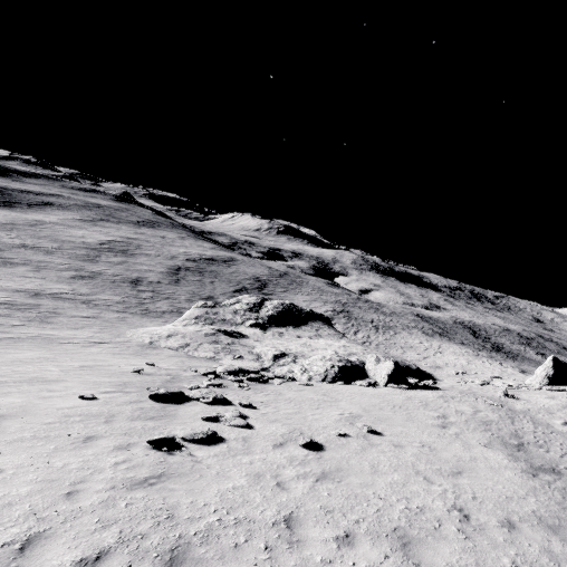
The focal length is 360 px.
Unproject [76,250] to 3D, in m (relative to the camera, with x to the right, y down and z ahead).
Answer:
(-39.04, -5.79, 70.76)

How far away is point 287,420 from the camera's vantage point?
12.8 metres

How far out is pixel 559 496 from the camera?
9.05m

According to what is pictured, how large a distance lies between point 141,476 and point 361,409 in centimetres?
1041

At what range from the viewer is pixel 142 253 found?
8172 cm

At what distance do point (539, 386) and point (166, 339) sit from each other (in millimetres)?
29964

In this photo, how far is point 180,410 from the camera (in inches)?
500

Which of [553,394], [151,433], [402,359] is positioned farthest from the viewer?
[402,359]

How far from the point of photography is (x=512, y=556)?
20.7 ft

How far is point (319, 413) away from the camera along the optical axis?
1410 centimetres

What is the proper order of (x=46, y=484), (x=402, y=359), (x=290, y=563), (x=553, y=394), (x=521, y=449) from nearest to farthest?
1. (x=290, y=563)
2. (x=46, y=484)
3. (x=521, y=449)
4. (x=553, y=394)
5. (x=402, y=359)

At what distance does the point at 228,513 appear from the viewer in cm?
657

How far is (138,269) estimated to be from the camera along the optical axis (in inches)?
2673

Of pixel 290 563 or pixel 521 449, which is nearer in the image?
pixel 290 563

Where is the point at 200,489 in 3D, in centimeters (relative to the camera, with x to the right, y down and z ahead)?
(-173, 437, 736)

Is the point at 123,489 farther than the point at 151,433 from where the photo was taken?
No

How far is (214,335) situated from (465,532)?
26.6 m

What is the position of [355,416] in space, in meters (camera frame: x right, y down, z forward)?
(2.96, 5.49, 14.06)

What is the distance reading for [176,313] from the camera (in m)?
47.6

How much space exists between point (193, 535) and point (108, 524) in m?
1.44

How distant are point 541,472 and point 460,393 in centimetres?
1241

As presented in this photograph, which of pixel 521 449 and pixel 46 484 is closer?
pixel 46 484

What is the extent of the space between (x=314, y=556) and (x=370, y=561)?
0.96 meters
